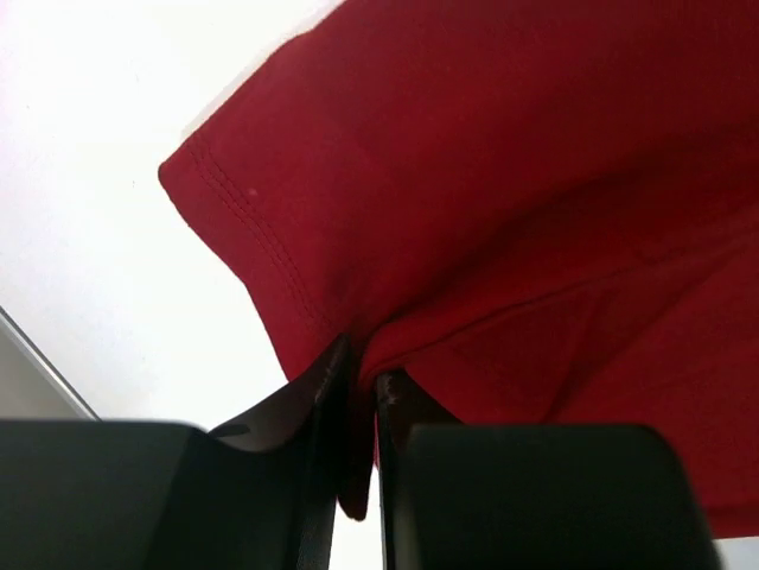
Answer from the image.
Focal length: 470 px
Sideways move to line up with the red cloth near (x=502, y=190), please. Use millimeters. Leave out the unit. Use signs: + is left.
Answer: -42
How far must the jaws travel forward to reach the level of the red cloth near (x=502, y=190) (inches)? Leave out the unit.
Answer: 1.1
